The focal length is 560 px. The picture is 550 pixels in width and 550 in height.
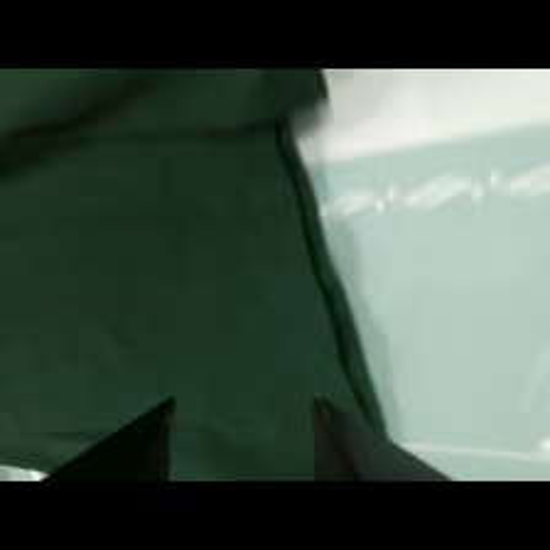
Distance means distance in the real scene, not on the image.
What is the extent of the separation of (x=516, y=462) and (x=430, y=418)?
37 mm

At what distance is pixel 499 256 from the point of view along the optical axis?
8.00 inches

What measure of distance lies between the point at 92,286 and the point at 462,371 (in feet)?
0.644

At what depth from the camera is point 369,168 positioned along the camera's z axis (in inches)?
8.37

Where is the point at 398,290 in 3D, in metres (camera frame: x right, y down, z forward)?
(0.065, -0.006, 0.228)

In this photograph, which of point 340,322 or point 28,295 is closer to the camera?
point 340,322

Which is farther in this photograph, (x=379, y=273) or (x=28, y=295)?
(x=28, y=295)

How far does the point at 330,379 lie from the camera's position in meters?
0.260

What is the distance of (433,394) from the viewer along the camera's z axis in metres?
0.241

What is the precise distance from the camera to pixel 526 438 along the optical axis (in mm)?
226

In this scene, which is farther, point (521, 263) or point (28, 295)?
point (28, 295)

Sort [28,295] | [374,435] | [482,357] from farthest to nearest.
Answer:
[28,295]
[482,357]
[374,435]

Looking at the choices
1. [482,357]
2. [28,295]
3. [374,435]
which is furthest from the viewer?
[28,295]

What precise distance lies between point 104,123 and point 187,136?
0.154ft

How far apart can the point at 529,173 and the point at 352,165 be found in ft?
0.199

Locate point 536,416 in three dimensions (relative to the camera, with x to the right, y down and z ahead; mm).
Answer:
(116, 43, 221)

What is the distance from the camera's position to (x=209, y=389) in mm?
299

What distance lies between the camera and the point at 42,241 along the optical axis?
0.320 metres

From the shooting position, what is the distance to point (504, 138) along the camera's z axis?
188mm

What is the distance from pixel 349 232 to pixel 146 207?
0.335ft

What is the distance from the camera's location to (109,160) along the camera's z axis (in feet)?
0.897

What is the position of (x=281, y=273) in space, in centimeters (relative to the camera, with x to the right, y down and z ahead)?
(1.9, -1.4, 24.9)

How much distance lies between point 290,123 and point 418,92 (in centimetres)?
4.9
